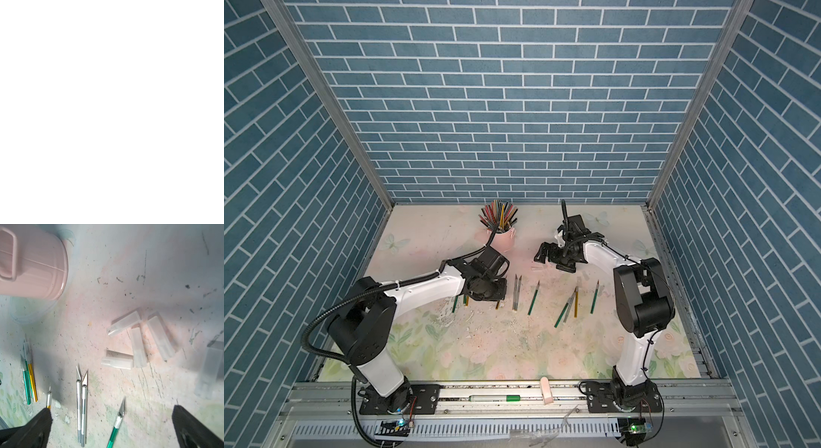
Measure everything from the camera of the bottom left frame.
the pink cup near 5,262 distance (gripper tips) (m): 0.166
